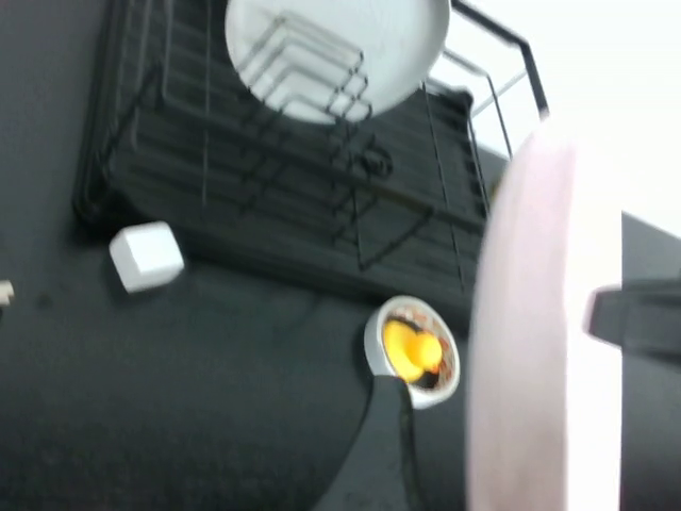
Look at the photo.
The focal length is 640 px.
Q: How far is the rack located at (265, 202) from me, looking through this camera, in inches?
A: about 21.6 in
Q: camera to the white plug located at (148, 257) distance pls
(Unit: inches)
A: about 17.4 in
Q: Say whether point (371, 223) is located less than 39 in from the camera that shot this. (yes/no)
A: yes
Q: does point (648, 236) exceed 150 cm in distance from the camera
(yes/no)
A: no
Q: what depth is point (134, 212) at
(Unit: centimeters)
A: about 46.2 cm
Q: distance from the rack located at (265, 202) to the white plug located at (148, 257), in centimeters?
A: about 13.6 cm
